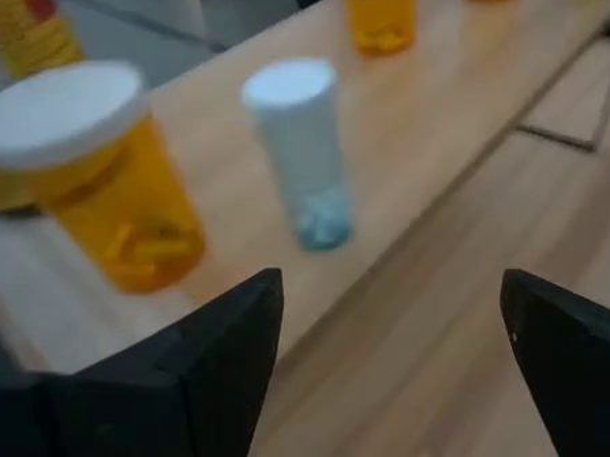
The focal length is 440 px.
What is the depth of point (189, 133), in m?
0.23
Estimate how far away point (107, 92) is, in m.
0.12
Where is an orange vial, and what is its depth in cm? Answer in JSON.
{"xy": [64, 128], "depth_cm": 11.0}
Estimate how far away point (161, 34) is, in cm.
299.6
